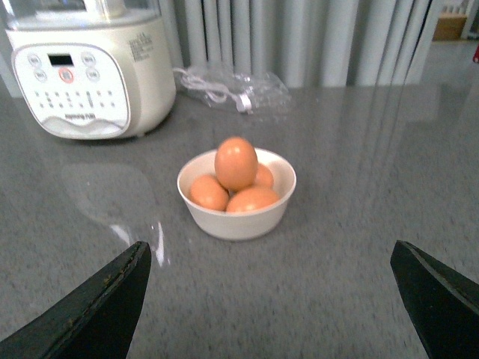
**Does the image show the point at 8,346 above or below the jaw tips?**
The point at 8,346 appears below the jaw tips in the image.

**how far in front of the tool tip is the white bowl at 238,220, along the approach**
The axial distance from the jaws to the white bowl at 238,220 is 135 millimeters.

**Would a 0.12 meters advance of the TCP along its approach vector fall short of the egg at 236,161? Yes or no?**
Yes.

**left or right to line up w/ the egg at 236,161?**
With the gripper as reference, the egg at 236,161 sits to the left.

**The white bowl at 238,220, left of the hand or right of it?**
In the photo, the white bowl at 238,220 is found to the left of the gripper.

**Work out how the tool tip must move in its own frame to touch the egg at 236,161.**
In the end effector's own frame, reaching the egg at 236,161 takes a move of 12 millimeters to the left, 51 millimeters down and 172 millimeters forward.

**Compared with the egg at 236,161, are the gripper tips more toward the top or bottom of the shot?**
The gripper tips are nearer the bottom of the shot than the egg at 236,161.

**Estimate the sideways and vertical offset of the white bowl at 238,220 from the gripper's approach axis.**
Aligning the claw with the white bowl at 238,220 in the tool frame takes 10 millimeters to the left and 89 millimeters down.

